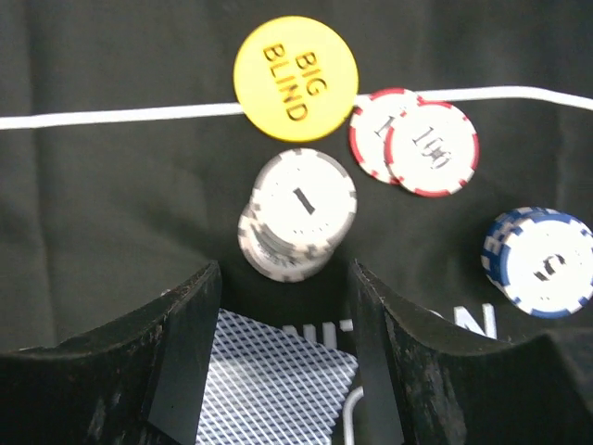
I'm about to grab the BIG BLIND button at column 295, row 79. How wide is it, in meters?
0.050 m, roughly.

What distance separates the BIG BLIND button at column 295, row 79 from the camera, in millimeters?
Roughly 147 mm.

